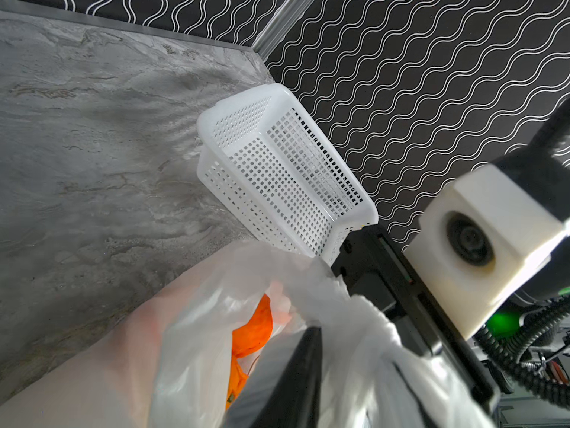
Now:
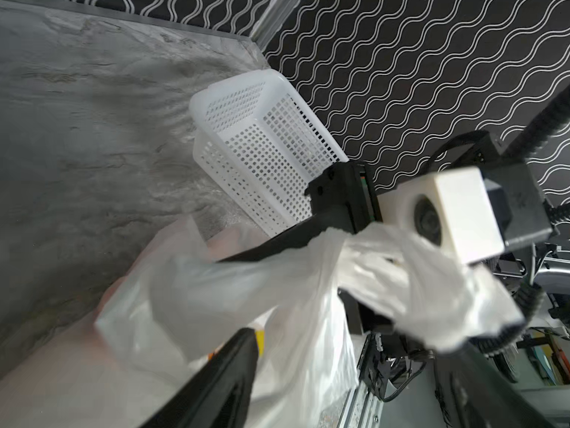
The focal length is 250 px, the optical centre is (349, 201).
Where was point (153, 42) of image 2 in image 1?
[155, 54]
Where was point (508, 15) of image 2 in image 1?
[513, 35]
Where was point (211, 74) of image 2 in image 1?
[214, 86]
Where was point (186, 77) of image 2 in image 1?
[189, 90]
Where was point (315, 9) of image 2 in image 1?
[319, 21]
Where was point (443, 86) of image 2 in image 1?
[447, 102]
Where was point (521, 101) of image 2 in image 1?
[525, 119]
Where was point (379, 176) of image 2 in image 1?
[381, 188]
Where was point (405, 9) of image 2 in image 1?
[410, 26]
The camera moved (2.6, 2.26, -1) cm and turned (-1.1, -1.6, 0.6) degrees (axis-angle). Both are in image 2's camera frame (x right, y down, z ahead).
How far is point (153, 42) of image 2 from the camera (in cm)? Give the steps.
Same point in image 1: (155, 54)
Lens distortion: small, but non-square pixels can throw off triangulation
Estimated depth: about 43.0 cm
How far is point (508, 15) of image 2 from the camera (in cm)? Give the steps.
Same point in image 1: (513, 35)
Lens distortion: small, but non-square pixels can throw off triangulation
Estimated depth: about 50.9 cm
